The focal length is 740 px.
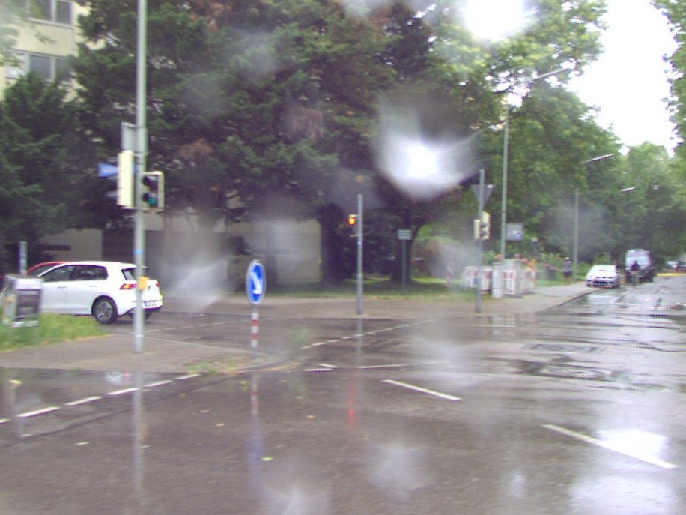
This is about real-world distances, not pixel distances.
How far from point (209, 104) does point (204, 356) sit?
1493cm

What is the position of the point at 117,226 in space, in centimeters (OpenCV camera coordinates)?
(-1023, -137, 3287)

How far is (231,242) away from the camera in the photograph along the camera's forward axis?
35.2 metres

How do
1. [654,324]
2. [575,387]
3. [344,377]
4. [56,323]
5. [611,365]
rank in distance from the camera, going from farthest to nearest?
[654,324]
[56,323]
[611,365]
[344,377]
[575,387]

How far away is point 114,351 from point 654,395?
7857 mm

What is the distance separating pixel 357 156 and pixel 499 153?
25.8ft

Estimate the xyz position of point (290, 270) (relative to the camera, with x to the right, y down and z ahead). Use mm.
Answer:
(-3099, 719, 43524)

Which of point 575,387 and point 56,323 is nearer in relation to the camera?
point 575,387

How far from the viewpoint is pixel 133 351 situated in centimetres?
1188

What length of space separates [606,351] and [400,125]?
1539 centimetres

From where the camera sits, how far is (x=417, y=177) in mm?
28313

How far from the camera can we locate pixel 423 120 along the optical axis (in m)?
27.4

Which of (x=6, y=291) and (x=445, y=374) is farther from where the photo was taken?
(x=6, y=291)

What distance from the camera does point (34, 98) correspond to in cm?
2961

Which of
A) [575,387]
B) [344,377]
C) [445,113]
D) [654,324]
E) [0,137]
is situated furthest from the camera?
[445,113]

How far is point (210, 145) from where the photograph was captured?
27440 millimetres

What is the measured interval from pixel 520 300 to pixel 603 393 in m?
20.0

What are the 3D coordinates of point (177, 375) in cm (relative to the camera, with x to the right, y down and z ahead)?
(-220, 152, 971)

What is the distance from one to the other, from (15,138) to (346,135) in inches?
502

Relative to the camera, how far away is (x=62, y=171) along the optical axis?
31.0 m

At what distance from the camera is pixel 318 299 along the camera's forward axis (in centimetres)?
2569

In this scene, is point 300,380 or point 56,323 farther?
point 56,323

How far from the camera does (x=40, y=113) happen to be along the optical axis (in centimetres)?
2882
